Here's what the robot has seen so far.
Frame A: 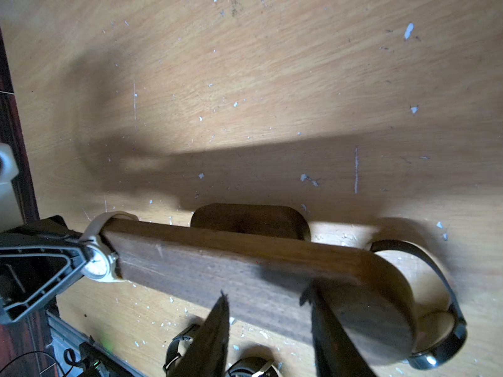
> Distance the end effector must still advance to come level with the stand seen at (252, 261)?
1.3 cm
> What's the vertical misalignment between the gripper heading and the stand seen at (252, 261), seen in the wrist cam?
up by 1.3 cm
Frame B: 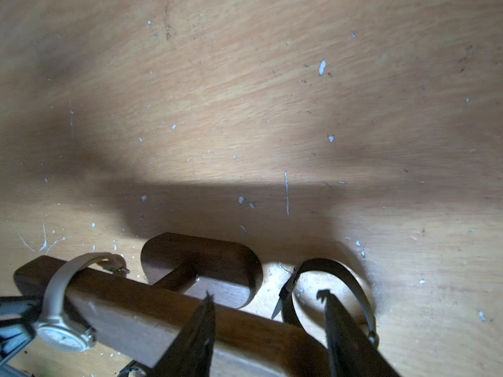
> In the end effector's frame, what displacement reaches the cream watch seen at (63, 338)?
left by 12.9 cm, down by 5.2 cm, forward by 1.6 cm
